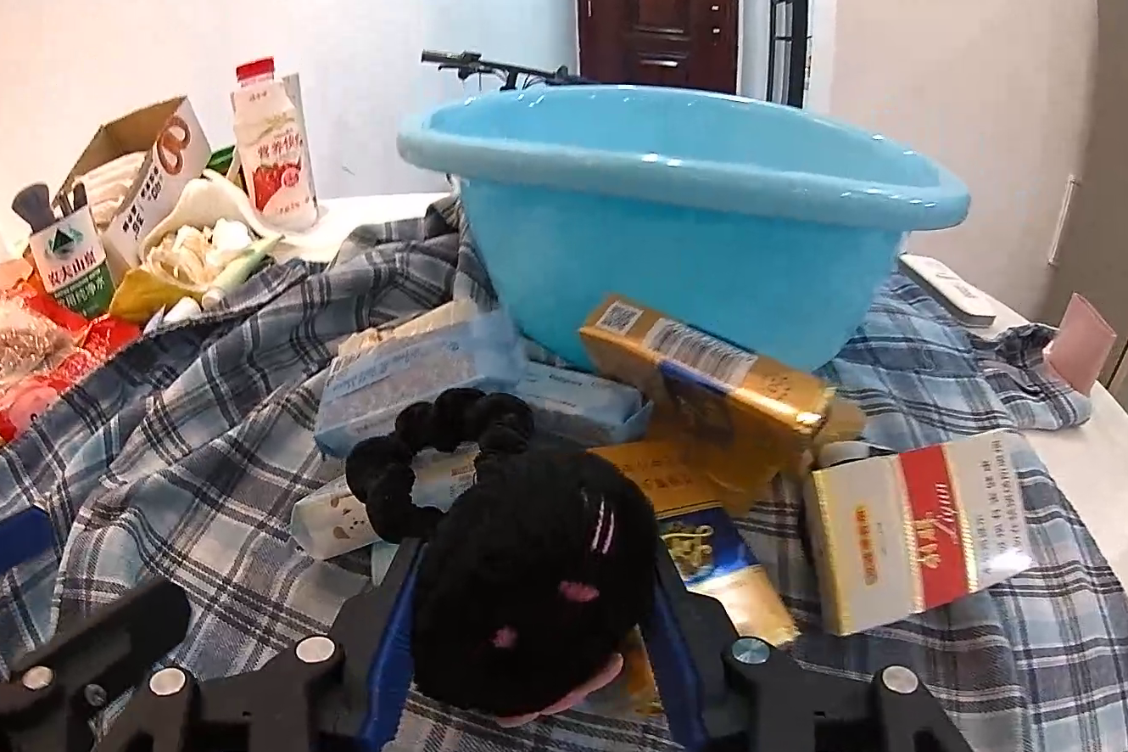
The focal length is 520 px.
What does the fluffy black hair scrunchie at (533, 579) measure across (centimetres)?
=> Approx. 5 centimetres
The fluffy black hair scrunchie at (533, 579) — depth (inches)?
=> Approx. 4 inches
